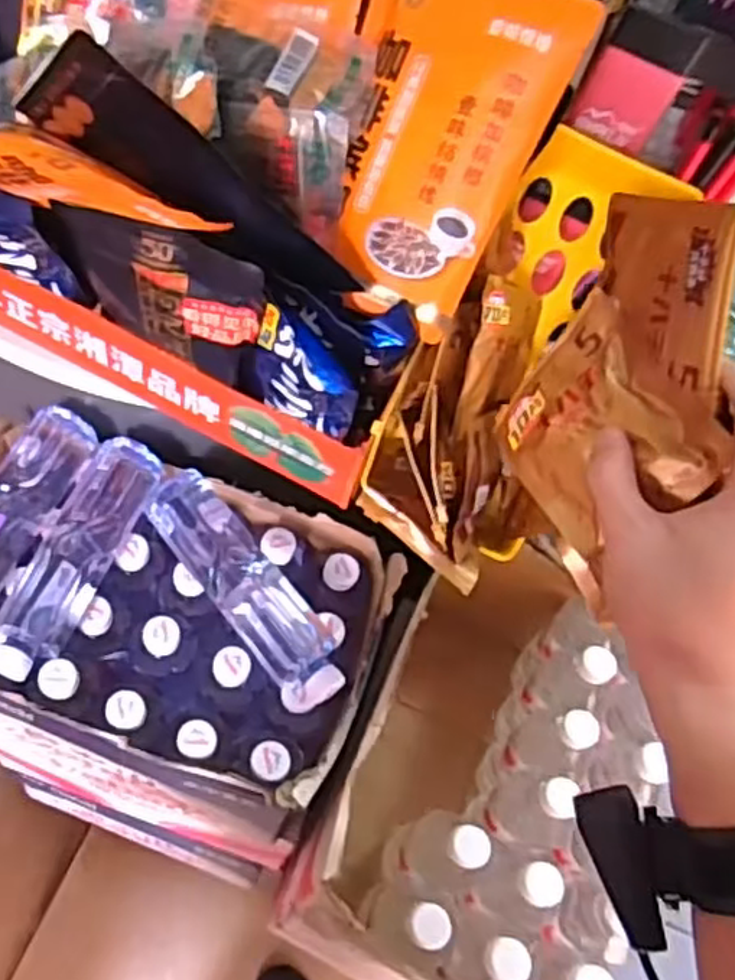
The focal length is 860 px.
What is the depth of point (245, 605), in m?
0.720
